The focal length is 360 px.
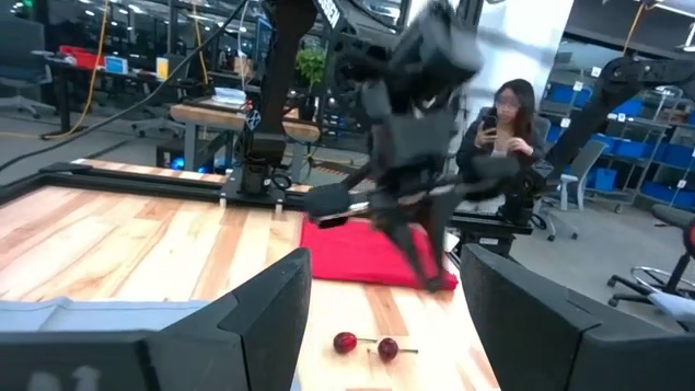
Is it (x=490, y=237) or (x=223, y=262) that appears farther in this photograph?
(x=490, y=237)

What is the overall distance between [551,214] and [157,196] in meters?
4.622

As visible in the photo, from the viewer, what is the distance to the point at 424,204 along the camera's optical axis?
30.3cm

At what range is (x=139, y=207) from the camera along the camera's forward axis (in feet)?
2.029

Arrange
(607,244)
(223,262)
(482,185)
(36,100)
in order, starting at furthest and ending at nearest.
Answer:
(36,100) → (607,244) → (223,262) → (482,185)

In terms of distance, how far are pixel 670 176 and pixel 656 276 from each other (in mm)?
2695

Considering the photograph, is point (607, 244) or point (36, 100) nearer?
point (607, 244)

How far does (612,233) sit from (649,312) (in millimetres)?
2034

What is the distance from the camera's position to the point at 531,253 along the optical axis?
10.359 feet

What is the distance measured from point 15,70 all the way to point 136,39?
1304 millimetres

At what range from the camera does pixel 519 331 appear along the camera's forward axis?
0.243ft

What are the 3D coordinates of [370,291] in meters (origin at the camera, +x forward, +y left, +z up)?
(0.488, -0.032, -0.133)

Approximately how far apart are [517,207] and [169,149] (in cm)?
232.2

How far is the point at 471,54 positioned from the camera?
29.3cm

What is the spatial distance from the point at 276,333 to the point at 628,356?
5.9cm

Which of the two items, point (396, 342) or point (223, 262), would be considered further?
point (223, 262)

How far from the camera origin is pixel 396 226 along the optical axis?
12.13 inches

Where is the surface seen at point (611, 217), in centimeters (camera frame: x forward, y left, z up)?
(499.6, -378.9, -31.5)

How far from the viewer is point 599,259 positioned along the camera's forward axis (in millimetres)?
3330

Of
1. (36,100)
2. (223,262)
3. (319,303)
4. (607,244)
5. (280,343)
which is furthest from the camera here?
(36,100)

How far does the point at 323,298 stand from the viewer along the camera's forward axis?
45.6 centimetres

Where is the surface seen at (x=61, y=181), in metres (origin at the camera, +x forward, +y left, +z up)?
(0.647, 0.522, 0.026)

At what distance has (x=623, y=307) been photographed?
251.4cm
